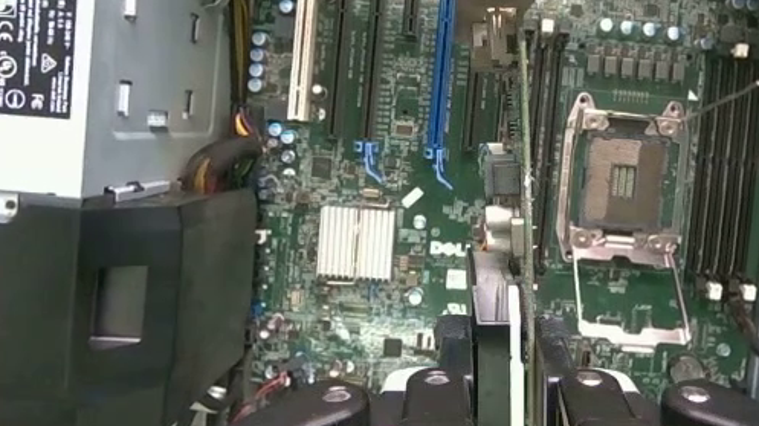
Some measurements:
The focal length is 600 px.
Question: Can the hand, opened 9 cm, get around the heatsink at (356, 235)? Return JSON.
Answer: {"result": true}

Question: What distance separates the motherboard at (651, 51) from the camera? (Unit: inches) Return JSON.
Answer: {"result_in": 14}

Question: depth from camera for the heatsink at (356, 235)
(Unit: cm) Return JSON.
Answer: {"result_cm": 36}

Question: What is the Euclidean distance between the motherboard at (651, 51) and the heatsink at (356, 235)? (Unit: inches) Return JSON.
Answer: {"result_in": 8}

